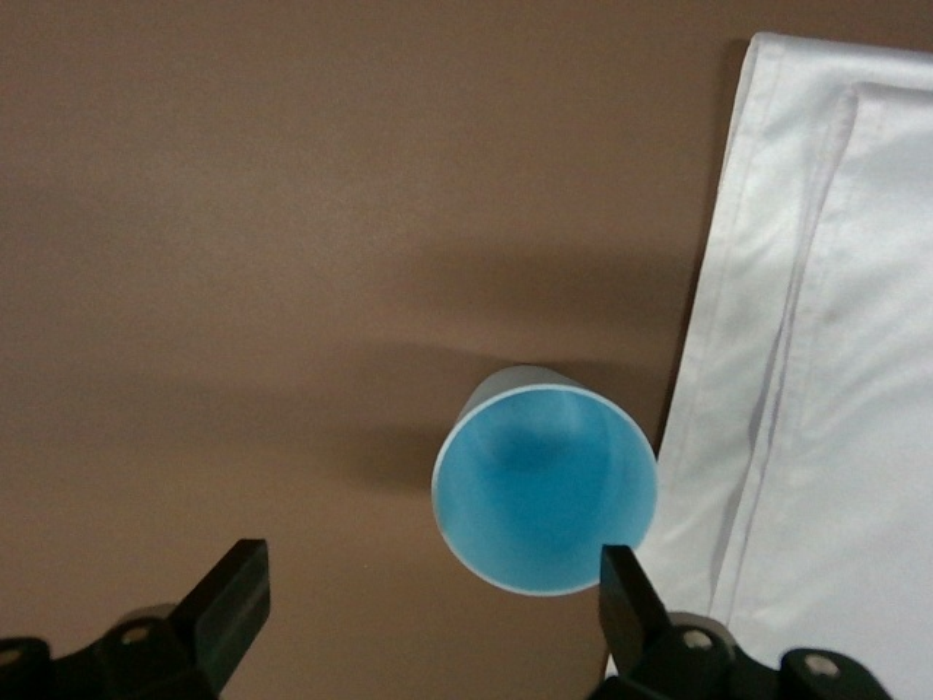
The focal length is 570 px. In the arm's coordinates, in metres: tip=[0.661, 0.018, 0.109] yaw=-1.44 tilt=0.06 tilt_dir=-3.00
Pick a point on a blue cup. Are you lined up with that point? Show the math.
Blue cup: at (545, 480)
Spot straight below the gripper: (441, 516)
Offset right in the image ≈ 0.045 m
Offset up in the image ≈ -0.012 m (as if seen from straight overhead; perspective puts the point's pixel above the landing spot)
Image right, in the arm's axes = (cos(yaw), sin(yaw)) = (cos(-1.44), sin(-1.44)) = (0.130, -0.991)
Image up, in the arm's axes = (-sin(yaw), cos(yaw)) = (0.991, 0.130)
Move = offset right × image right + offset up × image up = 0.045 × (0.130, -0.991) + (-0.012) × (0.991, 0.130) = (-0.006, -0.046) m
New position = tip + move = (0.661, 0.018) + (-0.006, -0.046) = (0.655, -0.028) m
Distance to move = √((-0.006)² + (-0.046)²) = 0.046 m
Lined up (within 0.02 m)? 0.046 ≥ 0.02, so no
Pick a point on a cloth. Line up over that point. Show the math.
Cloth: at (792, 531)
Spot straight below the gripper: (441, 516)
Offset right in the image ≈ 0.169 m
Offset up in the image ≈ -0.045 m
Image right, in the arm's axes = (cos(yaw), sin(yaw)) = (cos(-1.44), sin(-1.44)) = (0.130, -0.991)
Image up, in the arm's axes = (-sin(yaw), cos(yaw)) = (0.991, 0.130)
Move = offset right × image right + offset up × image up = 0.169 × (0.130, -0.991) + (-0.045) × (0.991, 0.130) = (-0.023, -0.173) m
New position = tip + move = (0.661, 0.018) + (-0.023, -0.173) = (0.638, -0.155) m
Distance to move = √((-0.023)² + (-0.173)²) = 0.175 m
Lined up before the move (within 0.02 m)? 0.175 ≥ 0.02, so no
